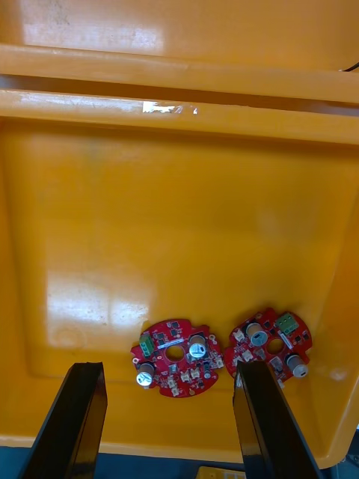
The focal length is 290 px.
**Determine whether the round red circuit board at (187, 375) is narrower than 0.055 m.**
No.

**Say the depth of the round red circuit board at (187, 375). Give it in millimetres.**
301 mm.

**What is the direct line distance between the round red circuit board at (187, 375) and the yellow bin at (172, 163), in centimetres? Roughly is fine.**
21 cm.

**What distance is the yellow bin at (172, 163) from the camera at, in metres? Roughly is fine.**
0.24 m.

